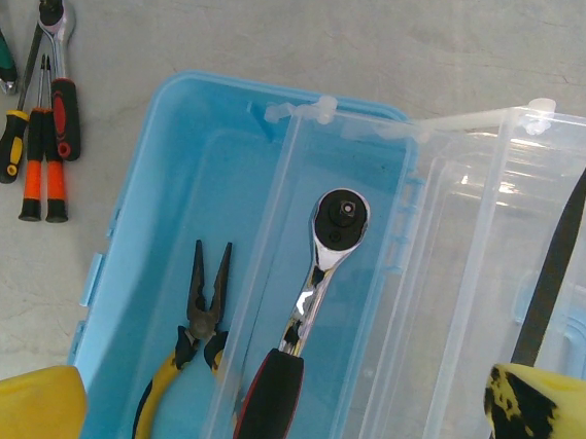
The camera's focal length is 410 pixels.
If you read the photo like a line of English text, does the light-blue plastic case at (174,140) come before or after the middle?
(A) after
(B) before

B

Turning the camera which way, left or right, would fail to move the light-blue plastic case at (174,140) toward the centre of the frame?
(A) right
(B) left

A

